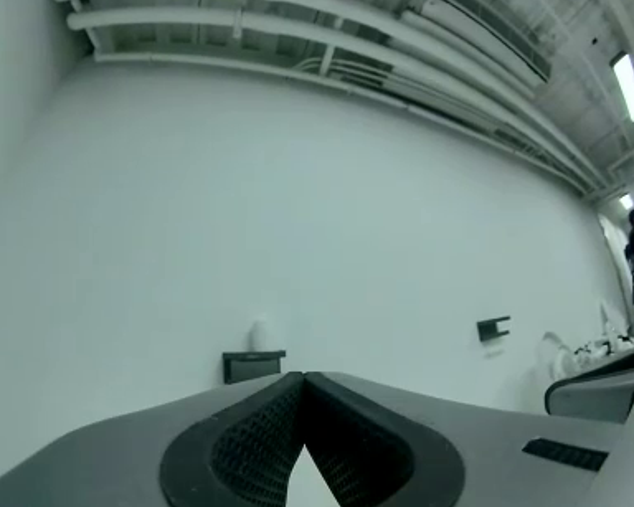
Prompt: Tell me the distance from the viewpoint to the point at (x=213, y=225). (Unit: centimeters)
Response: 84.0

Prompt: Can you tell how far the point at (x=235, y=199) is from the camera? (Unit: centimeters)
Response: 90.7

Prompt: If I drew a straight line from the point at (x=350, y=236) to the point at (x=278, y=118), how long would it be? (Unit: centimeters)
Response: 70.3

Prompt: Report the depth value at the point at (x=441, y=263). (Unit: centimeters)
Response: 115.2

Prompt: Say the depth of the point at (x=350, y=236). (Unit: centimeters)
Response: 102.5

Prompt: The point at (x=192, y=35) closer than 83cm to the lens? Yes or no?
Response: no

